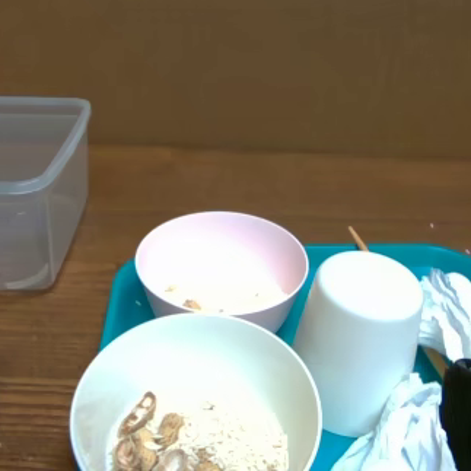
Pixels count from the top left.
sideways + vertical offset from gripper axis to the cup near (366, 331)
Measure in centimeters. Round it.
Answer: To line the gripper up with the cup near (366, 331) in its own frame, it should move 7cm to the right and 8cm down.
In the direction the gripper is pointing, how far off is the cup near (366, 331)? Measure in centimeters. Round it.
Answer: I'd say 11cm.
